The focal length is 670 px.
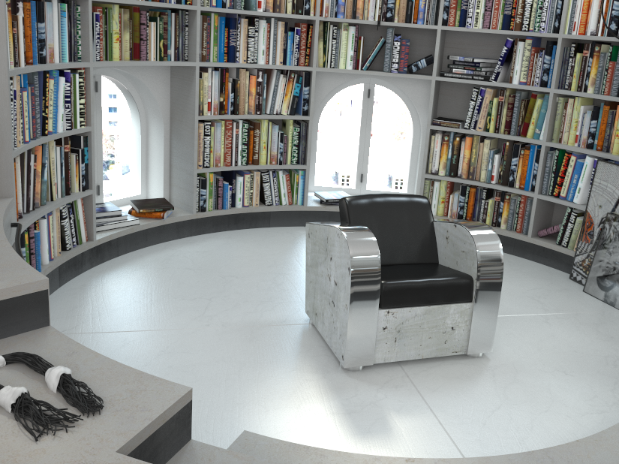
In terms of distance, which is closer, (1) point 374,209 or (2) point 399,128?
(1) point 374,209

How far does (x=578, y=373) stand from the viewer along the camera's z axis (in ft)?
10.9

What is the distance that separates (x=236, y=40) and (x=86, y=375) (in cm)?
340

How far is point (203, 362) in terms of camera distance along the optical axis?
322cm

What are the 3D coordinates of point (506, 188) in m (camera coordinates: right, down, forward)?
(1.50, -0.33, 5.00)

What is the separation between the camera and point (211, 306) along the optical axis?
3835 millimetres

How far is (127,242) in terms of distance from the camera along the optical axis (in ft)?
15.0

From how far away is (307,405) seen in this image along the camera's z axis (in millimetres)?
2905

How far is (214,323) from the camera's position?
3633 millimetres

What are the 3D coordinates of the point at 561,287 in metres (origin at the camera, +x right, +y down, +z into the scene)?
(1.71, 0.38, 4.47)

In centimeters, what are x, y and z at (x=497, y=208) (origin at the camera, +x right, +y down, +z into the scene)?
(147, -18, 513)

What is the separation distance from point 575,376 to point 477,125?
92.6 inches

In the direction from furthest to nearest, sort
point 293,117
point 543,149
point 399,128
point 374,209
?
point 399,128 → point 293,117 → point 543,149 → point 374,209

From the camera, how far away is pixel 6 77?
3052 mm

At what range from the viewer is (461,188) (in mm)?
5247

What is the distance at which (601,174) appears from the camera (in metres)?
4.38

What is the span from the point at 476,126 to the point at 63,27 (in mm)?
3011

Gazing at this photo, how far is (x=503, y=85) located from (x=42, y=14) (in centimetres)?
315

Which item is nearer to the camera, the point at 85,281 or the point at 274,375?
the point at 274,375

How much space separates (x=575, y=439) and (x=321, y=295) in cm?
136

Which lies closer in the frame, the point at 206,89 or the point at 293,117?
the point at 206,89

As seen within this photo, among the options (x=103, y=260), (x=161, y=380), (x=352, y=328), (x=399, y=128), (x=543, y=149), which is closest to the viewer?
(x=161, y=380)

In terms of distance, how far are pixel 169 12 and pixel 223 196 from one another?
4.59 feet
